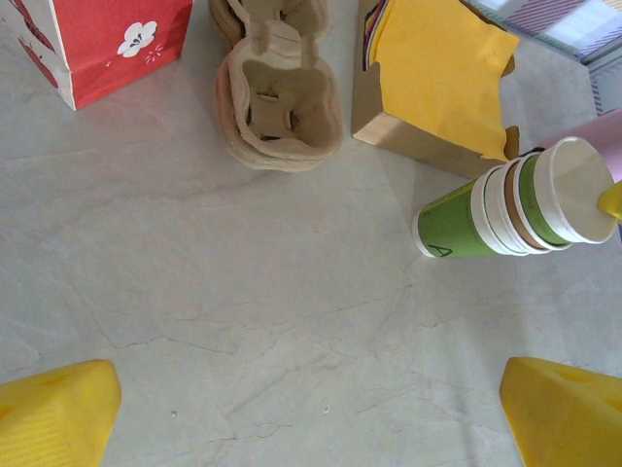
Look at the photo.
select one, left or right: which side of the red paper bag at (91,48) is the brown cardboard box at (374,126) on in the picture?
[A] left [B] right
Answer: [B]
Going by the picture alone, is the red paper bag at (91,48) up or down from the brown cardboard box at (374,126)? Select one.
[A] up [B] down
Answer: [A]
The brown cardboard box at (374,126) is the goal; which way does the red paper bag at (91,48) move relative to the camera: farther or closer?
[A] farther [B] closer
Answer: [A]
